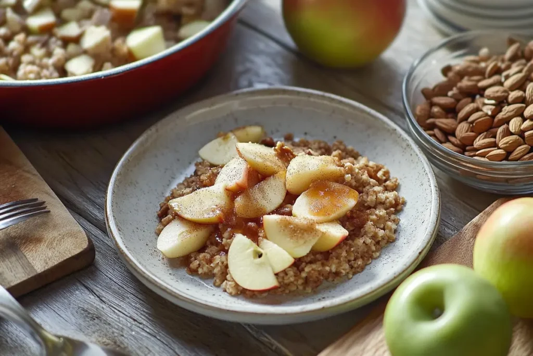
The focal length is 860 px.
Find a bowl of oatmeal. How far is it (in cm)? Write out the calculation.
Position in the image: (274, 205)
Edges: (106, 210), (439, 202)
Apparent size = sqrt((439 - 106)^2 + (210 - 202)^2) = 333 px
Real size ≈ 22.3 cm
Distance from the camera = focal length * real size / apparent size = 860 * 22.3 / 333 = 57.6 cm
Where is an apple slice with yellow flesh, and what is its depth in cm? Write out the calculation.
Position in the image: (325, 201)
Edges: (292, 208), (358, 195)
Apparent size = sqrt((358 - 292)^2 + (208 - 195)^2) = 67 px
Real size ≈ 4.4 cm
Distance from the camera = focal length * real size / apparent size = 860 * 4.4 / 67 = 56.5 cm
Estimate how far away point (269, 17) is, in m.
0.809
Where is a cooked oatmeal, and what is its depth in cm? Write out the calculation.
Position in the image: (314, 265)
Edges: (158, 232), (403, 203)
Apparent size = sqrt((403 - 158)^2 + (232 - 203)^2) = 247 px
Real size ≈ 16.4 cm
Distance from the camera = focal length * real size / apparent size = 860 * 16.4 / 247 = 57.1 cm
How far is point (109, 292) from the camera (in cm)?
57.1
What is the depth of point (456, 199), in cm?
62.8
